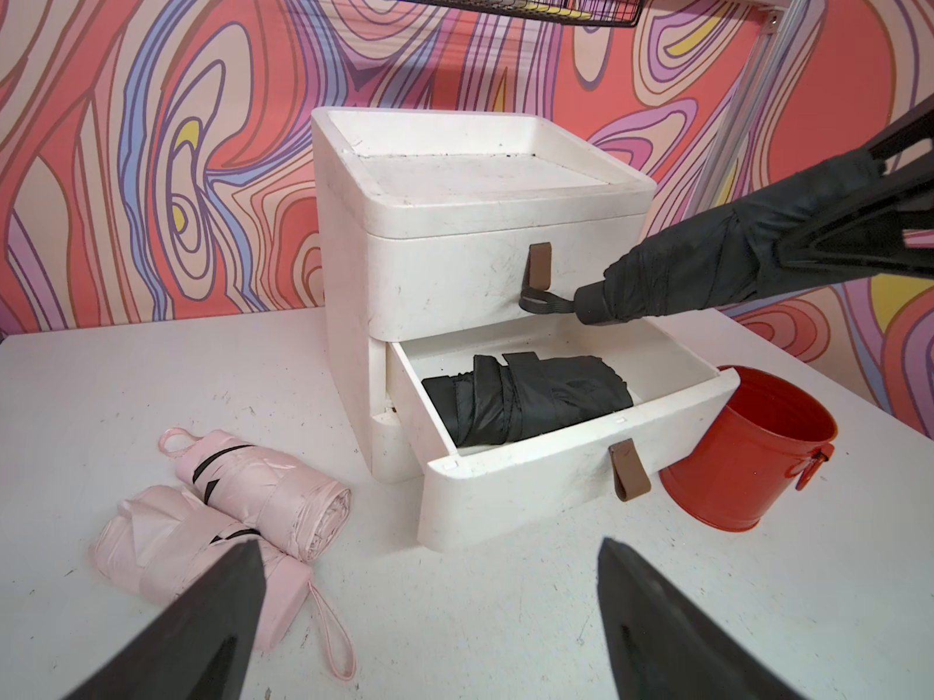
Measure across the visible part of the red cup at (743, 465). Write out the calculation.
Actual size ≈ 14.5 cm
Opposite edges: (704, 522), (798, 388)
Size in pixels = √((798 - 704)² + (522 - 388)²) = 164 px
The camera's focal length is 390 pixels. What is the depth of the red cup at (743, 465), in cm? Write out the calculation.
Distance from the camera = focal length × actual size / size in pixels = 390 × 14.5 / 164 = 34.5 cm
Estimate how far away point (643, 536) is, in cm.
35.4
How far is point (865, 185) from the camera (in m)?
0.189
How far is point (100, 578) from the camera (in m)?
0.296
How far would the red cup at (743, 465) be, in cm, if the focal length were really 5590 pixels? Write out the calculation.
Distance from the camera = focal length × actual size / size in pixels = 5590 × 14.5 / 164 = 494.2 cm
